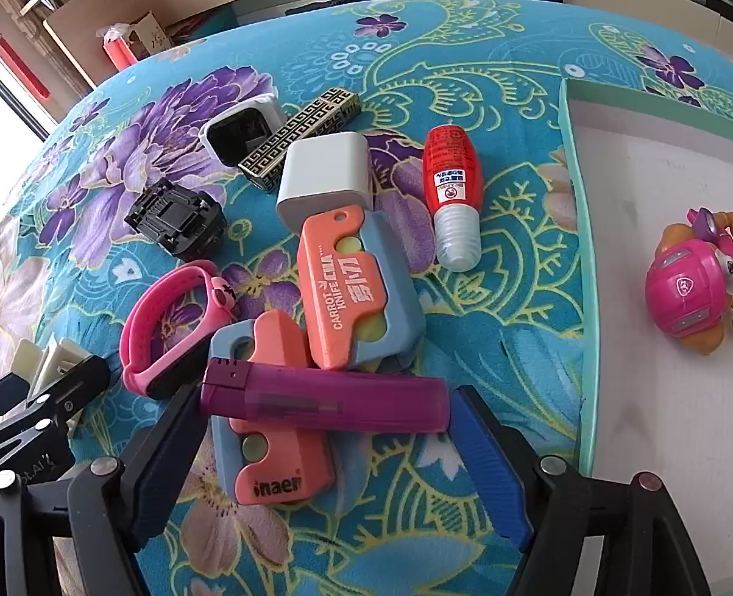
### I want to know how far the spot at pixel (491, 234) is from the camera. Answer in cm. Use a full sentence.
The spot at pixel (491, 234) appears at a camera distance of 15.8cm.

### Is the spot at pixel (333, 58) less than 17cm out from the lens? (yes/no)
No

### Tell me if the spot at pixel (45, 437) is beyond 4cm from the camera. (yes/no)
Yes

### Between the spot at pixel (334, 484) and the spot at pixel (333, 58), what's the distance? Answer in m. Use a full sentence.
The segment joining the spot at pixel (334, 484) and the spot at pixel (333, 58) has a length of 0.274m.

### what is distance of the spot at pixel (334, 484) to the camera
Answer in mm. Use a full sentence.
From the lens, the spot at pixel (334, 484) is about 122mm away.

